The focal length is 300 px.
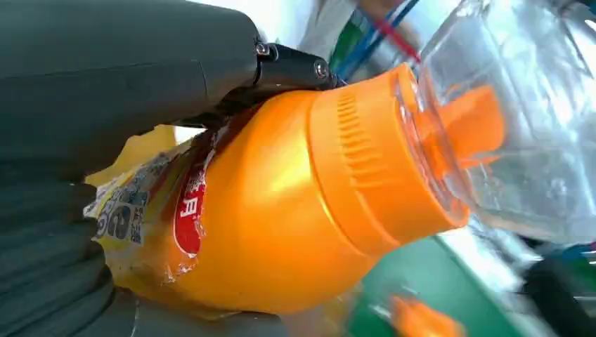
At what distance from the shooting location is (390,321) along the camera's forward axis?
39.6cm

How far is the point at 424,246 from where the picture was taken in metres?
0.59
